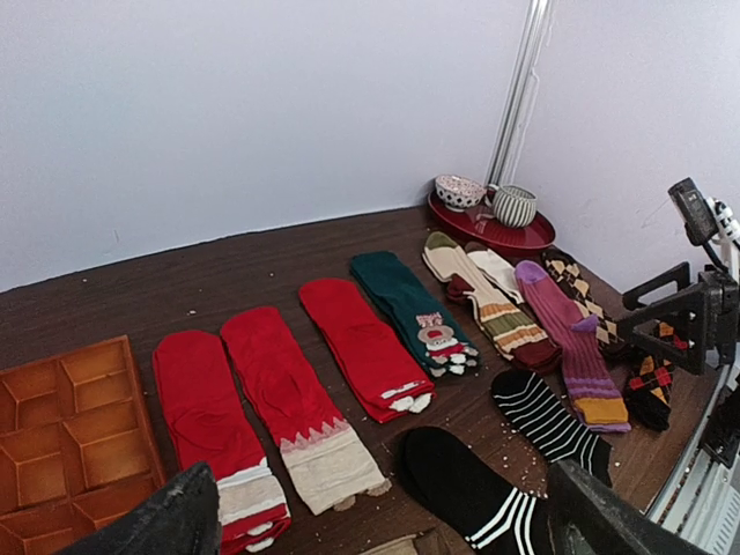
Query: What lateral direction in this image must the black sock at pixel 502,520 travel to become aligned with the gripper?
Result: Left
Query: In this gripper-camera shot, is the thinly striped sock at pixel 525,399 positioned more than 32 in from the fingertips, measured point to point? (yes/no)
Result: No
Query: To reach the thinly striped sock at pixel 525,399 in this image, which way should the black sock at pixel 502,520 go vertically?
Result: Up
